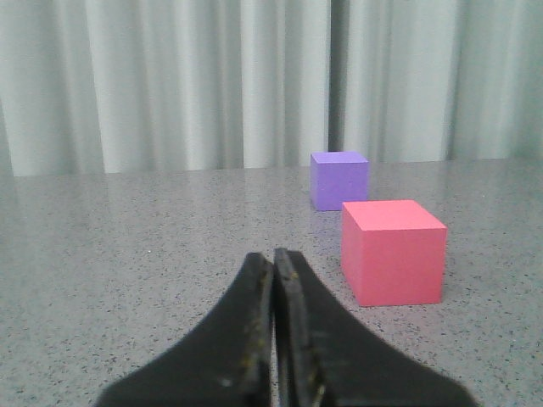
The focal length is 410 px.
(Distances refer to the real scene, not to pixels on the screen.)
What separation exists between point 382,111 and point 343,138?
88mm

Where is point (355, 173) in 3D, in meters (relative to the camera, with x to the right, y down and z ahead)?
(0.100, -0.013, 0.495)

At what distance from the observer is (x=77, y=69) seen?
2.239ft

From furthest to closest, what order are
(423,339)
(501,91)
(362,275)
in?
(501,91)
(362,275)
(423,339)

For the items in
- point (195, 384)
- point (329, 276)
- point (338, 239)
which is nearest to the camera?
point (195, 384)

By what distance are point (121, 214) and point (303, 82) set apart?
0.365 m

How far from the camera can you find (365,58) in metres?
0.684

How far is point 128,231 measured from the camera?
0.456 meters

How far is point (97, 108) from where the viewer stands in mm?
679

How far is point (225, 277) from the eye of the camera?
35.3 cm

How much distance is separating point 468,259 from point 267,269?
0.331 metres

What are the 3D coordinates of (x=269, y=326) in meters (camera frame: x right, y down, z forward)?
(-0.001, 0.031, 0.092)

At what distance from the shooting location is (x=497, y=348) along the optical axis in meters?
0.262

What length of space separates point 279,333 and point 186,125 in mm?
633

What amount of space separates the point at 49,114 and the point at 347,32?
1.664 feet

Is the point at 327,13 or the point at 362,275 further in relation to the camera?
the point at 327,13

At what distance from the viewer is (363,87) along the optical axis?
27.49 inches

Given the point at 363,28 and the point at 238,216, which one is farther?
the point at 363,28

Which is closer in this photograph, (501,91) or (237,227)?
(237,227)

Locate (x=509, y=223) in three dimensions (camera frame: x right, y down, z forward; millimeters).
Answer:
(258, 42, 457)

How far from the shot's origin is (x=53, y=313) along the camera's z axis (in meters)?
0.308

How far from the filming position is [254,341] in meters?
0.069

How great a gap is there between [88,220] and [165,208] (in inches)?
3.48
